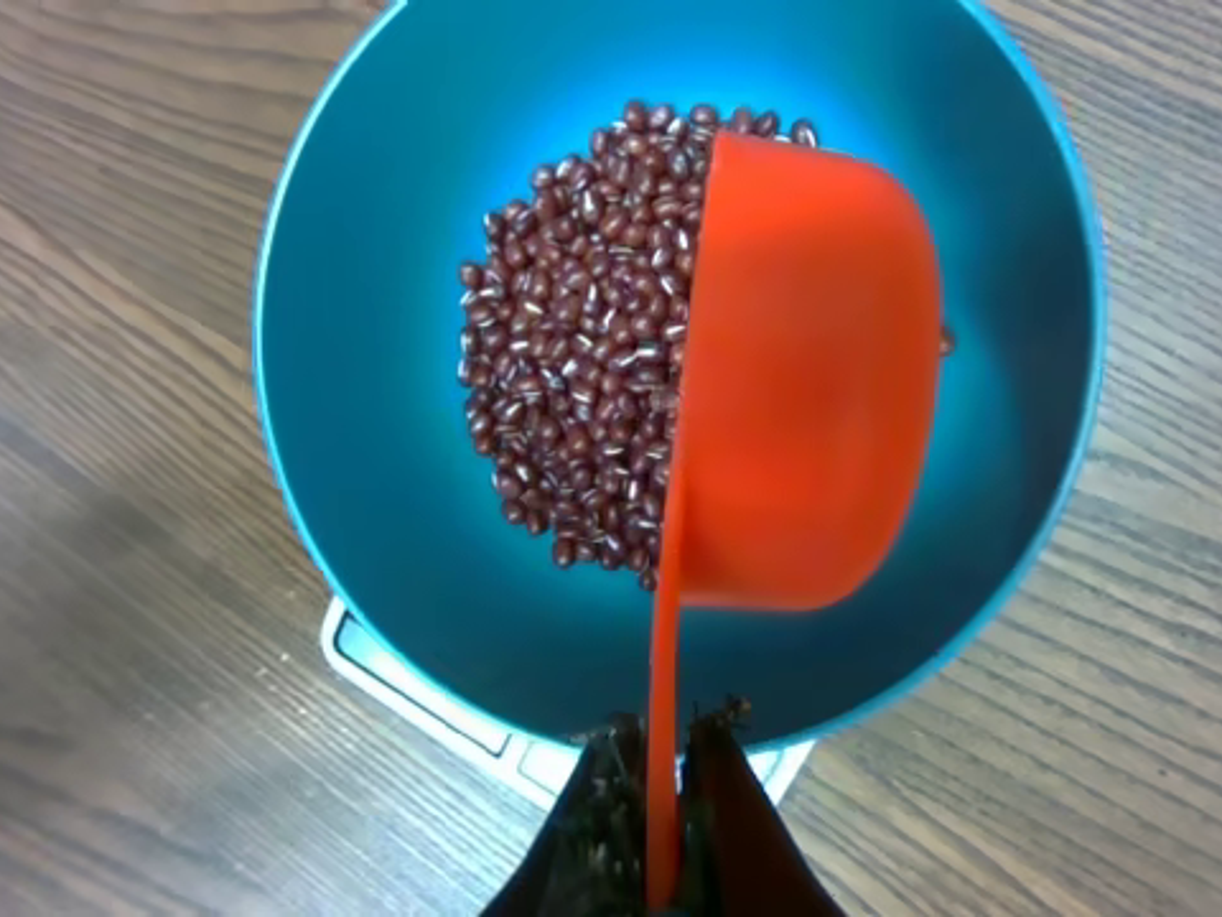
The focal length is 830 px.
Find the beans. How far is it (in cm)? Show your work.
Pixel: (576, 357)
Edges: (520, 526), (674, 107)
Size in pixels = √((674 - 520)² + (526 - 107)²) = 446 px
Physical size ≈ 11.4 cm
Depth = focal length · physical size / size in pixels = 830 · 11.4 / 446 = 21.2 cm
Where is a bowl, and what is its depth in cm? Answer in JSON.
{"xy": [311, 436], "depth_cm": 18.0}
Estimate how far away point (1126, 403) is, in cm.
23.4
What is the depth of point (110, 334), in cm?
30.1
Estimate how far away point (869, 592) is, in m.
0.186
